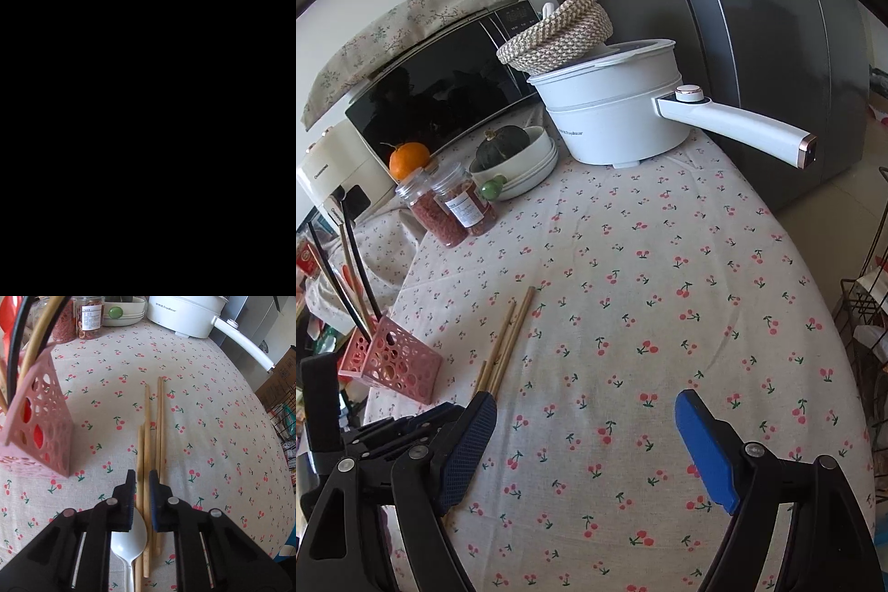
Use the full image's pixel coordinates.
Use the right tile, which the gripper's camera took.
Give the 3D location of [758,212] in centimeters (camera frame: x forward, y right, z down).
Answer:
(27.3, 19.1, -9.9)

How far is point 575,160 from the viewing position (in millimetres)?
467

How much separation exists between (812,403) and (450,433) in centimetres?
22.6

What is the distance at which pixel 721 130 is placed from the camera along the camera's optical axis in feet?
0.825

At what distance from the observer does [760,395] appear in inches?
6.77

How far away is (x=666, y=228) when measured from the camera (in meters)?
0.304

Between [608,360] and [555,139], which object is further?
[555,139]

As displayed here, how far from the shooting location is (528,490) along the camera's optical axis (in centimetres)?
18.5

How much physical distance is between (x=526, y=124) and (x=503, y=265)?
1.362ft

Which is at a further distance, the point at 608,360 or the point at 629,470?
the point at 608,360

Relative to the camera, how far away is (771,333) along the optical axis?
0.644ft

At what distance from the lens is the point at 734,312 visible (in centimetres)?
22.0

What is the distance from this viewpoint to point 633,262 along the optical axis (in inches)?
11.42

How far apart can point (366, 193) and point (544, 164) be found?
1.618ft

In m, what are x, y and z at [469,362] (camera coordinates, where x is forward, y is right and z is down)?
(0.286, -0.137, 0.073)

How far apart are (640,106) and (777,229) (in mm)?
230

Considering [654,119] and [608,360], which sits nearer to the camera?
[608,360]
